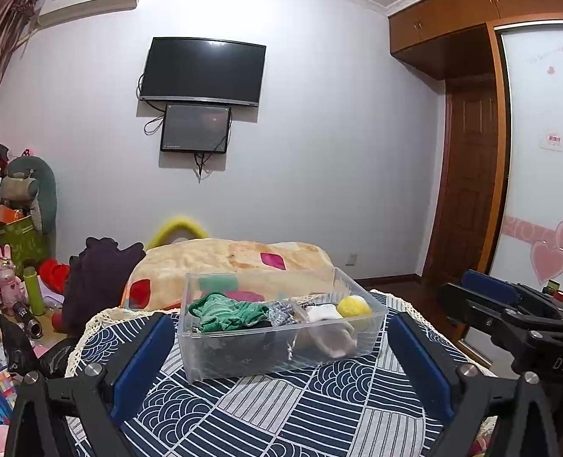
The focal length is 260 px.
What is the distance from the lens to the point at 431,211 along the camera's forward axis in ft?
7.184

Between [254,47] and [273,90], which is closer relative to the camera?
[254,47]

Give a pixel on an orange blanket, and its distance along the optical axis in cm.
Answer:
[234, 264], 80.2 cm

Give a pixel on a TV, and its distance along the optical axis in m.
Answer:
[203,69], 1.292 m

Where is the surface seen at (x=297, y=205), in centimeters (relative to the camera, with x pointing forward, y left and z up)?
(178.1, -11.2, 15.6)

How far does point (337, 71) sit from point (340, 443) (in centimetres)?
201.2

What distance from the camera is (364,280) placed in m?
2.153

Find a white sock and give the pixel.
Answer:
(325, 313)

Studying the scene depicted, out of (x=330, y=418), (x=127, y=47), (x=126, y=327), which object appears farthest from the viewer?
(x=127, y=47)

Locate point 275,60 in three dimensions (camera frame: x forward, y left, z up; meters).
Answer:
(1.472, 0.041, 1.121)

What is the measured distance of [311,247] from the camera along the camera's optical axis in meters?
1.054

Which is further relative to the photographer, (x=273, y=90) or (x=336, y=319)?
(x=273, y=90)

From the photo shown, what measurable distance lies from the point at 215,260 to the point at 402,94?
80.87 inches

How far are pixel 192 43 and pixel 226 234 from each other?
127.3cm

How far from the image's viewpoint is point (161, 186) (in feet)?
4.775

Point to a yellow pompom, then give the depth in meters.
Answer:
(353, 305), 0.320 meters

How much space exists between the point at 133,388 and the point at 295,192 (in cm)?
171.7

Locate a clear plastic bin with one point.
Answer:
[281, 358]

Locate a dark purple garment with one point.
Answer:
(99, 272)

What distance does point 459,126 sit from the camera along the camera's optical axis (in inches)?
70.97

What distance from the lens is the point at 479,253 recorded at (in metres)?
1.632

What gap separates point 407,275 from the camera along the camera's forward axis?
2345 mm

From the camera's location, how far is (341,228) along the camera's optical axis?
1.944 metres
